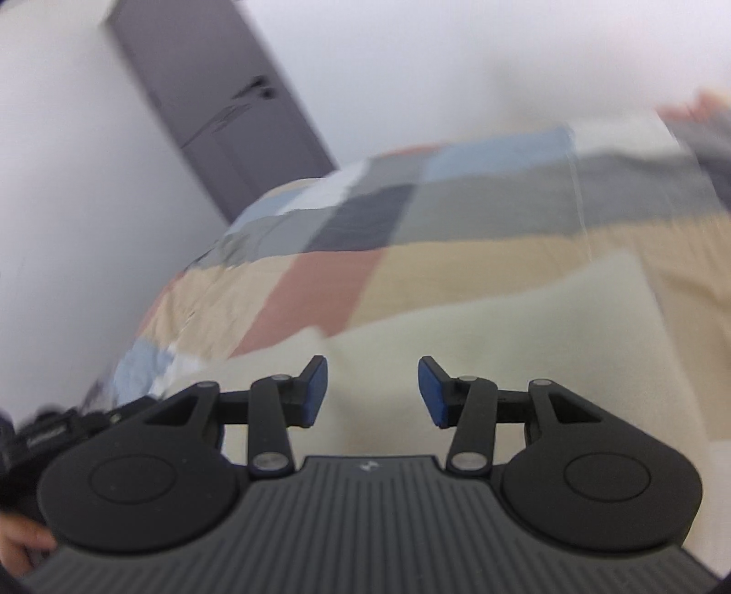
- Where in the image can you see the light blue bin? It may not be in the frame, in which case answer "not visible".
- not visible
- Locate a grey door and estimate the distance from the camera (millimeters). It may not be in the frame, in which case answer "not visible".
- (219,105), 1303 millimetres
